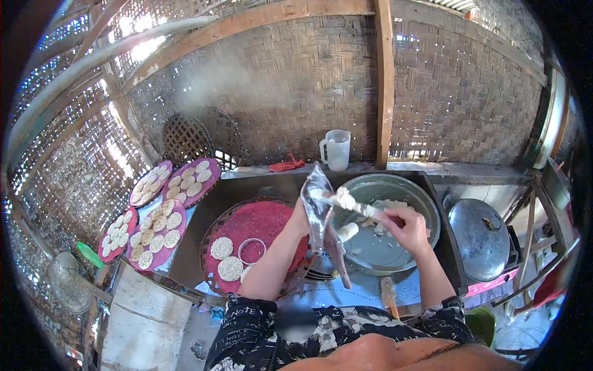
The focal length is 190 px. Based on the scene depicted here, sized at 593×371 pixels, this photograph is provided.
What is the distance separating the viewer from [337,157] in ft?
2.74

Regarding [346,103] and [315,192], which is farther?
[346,103]

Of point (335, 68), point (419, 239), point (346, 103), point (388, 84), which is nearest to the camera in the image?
point (419, 239)

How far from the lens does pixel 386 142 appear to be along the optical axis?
72.1 centimetres

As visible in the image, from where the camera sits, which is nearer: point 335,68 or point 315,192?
point 315,192

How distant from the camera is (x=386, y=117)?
0.64 metres

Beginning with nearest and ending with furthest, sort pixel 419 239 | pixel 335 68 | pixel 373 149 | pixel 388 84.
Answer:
pixel 419 239 < pixel 388 84 < pixel 335 68 < pixel 373 149

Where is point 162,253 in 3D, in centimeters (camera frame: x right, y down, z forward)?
(-49.2, 24.6, 53.4)

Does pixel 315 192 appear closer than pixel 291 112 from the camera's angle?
Yes

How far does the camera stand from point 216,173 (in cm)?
78.6

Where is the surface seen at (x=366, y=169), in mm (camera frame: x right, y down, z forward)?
(343, -84, 886)

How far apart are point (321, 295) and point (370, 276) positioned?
7.40 inches

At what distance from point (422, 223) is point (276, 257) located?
0.992 feet

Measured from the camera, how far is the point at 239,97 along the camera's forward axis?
753mm

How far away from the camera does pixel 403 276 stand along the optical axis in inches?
22.20

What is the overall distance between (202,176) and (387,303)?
912mm

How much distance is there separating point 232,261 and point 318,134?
25.44 inches

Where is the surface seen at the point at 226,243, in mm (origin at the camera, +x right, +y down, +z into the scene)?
(-225, 182, 562)

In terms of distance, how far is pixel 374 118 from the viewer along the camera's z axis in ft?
2.45

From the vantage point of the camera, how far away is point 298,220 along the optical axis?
1.285 feet

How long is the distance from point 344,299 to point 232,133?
88.6 cm

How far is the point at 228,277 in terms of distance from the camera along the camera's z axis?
477 mm

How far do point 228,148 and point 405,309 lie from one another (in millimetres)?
1090
